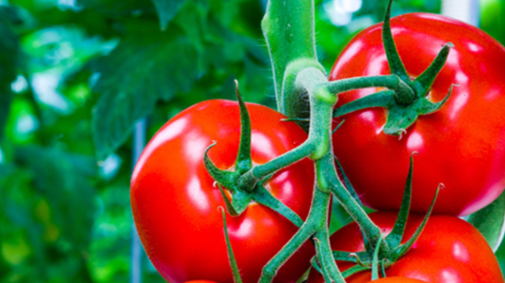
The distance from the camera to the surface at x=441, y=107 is 35.4 cm.
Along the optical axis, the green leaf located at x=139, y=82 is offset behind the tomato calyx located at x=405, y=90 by 21.7 cm.
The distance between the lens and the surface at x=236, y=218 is 34.9 cm.
